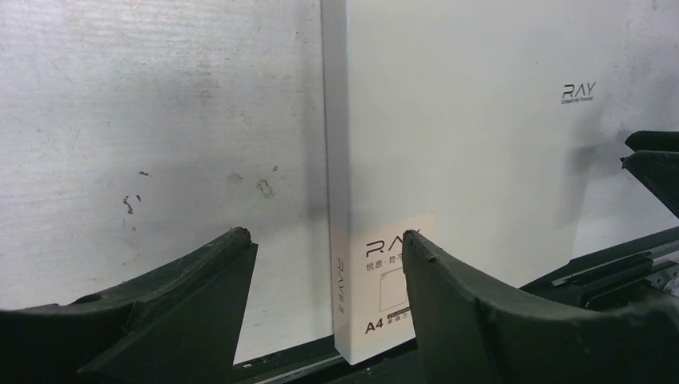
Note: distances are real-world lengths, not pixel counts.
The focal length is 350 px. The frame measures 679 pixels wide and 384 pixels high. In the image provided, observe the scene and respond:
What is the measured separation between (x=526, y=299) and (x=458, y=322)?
0.02m

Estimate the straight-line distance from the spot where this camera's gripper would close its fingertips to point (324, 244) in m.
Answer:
0.06

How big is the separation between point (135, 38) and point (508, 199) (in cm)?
24.5

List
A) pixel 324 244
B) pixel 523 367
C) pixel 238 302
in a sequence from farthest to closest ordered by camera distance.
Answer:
pixel 324 244 > pixel 238 302 > pixel 523 367

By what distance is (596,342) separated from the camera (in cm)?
4.0

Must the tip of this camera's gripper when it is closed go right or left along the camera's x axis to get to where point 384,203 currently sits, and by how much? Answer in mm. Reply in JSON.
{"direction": "right", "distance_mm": 31}

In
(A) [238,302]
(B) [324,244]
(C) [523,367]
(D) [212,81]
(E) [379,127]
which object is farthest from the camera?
(B) [324,244]

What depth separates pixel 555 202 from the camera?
0.29 meters

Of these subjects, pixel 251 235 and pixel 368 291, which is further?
pixel 368 291

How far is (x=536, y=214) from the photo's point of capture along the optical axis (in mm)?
277

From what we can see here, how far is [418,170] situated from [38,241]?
0.18m

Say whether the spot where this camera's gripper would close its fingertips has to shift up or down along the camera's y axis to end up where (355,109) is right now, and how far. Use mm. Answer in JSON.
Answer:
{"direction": "up", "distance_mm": 59}

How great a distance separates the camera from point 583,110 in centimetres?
26.7

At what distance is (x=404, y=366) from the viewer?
27.4 cm

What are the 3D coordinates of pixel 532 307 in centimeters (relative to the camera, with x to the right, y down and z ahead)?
(3.8, 2.2, 6.7)

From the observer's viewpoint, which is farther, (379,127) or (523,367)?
(379,127)

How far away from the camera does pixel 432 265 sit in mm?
100

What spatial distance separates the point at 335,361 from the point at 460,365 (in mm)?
187

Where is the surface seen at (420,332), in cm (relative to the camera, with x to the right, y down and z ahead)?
(2.7, 4.5, 11.4)

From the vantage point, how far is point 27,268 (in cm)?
14.6

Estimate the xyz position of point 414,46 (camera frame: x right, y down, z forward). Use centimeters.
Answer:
(3.9, -7.6, 17.5)

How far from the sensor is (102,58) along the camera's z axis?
0.438ft

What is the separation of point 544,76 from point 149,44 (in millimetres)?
240

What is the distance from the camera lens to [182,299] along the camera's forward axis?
0.08m

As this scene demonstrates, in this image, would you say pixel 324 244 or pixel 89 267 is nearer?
pixel 89 267

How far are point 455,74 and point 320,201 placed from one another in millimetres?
104

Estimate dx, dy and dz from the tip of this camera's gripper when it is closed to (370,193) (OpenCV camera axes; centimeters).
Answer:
(2.3, -1.9, 3.6)
